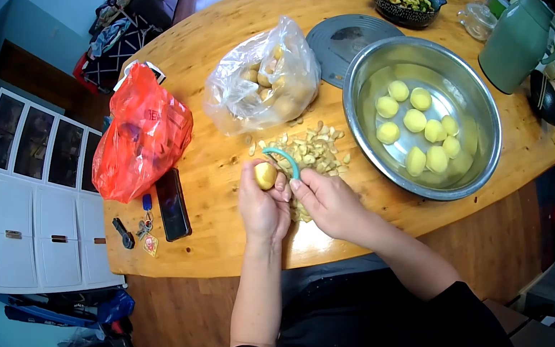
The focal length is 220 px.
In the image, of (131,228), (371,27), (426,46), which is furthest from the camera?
(131,228)

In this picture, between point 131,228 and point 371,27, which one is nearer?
point 371,27

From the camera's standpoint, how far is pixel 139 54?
77.3cm

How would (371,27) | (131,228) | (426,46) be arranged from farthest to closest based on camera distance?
(131,228), (371,27), (426,46)

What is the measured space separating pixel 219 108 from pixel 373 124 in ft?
0.923

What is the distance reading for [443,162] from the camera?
310 millimetres

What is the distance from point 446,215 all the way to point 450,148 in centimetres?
12.6

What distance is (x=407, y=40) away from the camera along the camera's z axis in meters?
0.303

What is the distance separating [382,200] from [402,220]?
54 millimetres

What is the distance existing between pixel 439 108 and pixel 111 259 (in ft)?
3.220

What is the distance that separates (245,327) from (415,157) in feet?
1.397

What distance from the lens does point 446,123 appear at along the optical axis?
0.323 metres

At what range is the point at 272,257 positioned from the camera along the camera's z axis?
1.115 ft

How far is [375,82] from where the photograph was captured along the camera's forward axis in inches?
15.33

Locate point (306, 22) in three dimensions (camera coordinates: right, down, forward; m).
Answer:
(0.081, -0.418, 0.505)

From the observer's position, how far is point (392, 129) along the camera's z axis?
0.351 metres

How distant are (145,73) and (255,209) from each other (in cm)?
40.0

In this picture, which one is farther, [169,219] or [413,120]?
[169,219]

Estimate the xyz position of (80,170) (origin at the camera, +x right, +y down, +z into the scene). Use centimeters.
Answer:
(-174.2, -5.3, 137.6)

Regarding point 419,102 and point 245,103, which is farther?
point 245,103

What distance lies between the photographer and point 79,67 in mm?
1680

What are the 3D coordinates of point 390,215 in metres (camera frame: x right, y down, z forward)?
(0.207, 0.074, 0.360)

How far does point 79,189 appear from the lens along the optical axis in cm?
128.7
